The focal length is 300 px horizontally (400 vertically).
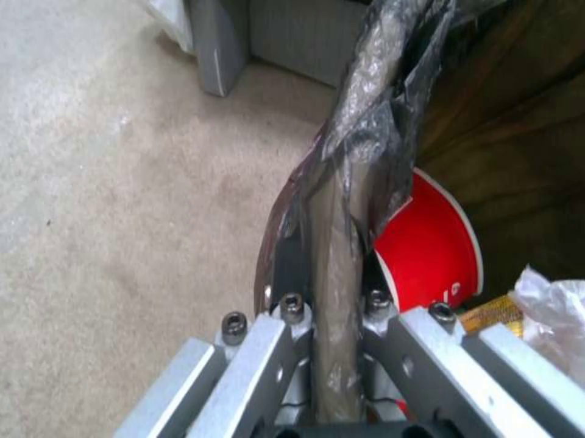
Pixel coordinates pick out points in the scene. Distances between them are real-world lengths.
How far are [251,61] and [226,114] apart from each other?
164 millimetres

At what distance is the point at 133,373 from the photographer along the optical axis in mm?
372

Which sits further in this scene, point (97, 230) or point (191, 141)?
point (191, 141)

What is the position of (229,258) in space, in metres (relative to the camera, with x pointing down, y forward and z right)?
(0.044, 0.461, -0.097)

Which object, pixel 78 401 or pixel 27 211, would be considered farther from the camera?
pixel 27 211

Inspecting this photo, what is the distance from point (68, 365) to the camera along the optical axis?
0.371 meters

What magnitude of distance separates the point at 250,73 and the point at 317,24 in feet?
0.587

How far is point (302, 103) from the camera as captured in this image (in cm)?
66.0

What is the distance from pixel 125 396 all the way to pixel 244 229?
236 millimetres

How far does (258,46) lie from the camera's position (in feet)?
2.319

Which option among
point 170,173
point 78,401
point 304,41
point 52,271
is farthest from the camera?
point 304,41

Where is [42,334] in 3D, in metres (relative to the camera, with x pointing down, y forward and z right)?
(0.112, 0.386, -0.330)

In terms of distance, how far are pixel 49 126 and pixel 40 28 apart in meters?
0.316

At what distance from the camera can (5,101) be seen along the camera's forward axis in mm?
596

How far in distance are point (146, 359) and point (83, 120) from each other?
422 mm

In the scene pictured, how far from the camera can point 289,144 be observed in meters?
0.595

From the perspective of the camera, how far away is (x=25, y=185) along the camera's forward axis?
1.637ft

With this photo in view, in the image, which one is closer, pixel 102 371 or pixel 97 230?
pixel 102 371

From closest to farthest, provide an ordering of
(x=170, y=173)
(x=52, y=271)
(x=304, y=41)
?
(x=52, y=271), (x=170, y=173), (x=304, y=41)

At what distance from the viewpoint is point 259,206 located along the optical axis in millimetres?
514

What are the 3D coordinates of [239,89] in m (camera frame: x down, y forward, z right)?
(-0.227, 0.672, -0.119)

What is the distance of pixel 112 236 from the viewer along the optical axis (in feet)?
1.522

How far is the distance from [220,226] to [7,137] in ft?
1.450
